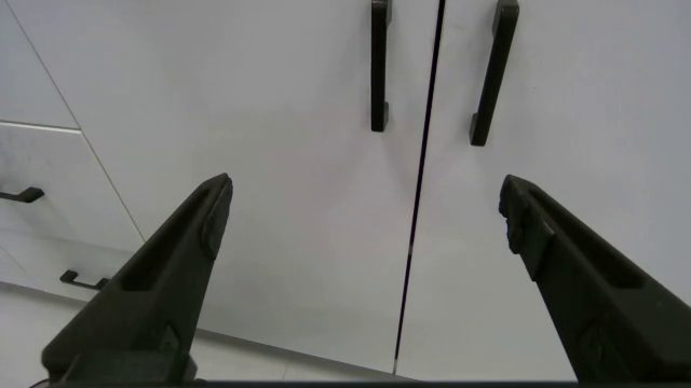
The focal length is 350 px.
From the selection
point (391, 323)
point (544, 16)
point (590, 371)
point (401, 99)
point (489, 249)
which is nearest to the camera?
point (590, 371)

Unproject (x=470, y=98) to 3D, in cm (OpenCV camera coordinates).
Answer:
(9.9, -7.4, 27.3)

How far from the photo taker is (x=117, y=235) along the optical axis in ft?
1.83

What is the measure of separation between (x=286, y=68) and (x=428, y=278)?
0.28m

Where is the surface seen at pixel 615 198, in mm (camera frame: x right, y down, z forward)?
(232, 4, 298)

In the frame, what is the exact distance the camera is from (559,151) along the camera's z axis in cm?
28.3

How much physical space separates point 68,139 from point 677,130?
1.966ft

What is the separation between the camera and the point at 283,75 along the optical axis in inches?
11.81

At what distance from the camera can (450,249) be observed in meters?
0.38

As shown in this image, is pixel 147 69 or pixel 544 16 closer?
pixel 544 16

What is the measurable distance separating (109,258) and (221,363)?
0.29 meters

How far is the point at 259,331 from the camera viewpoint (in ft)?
2.06

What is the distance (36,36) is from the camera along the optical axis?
0.34 metres

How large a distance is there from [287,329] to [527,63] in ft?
1.71

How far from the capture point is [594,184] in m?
0.29

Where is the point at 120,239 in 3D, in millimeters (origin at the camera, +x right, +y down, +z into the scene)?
(-353, 72, 561)

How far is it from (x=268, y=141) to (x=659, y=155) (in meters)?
0.33

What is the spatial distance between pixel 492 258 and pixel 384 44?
250 mm

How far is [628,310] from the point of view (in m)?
0.07

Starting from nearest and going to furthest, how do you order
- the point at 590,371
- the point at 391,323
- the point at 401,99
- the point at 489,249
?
the point at 590,371
the point at 401,99
the point at 489,249
the point at 391,323

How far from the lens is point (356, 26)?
258 mm

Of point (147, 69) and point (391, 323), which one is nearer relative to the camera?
point (147, 69)

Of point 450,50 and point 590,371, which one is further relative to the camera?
point 450,50
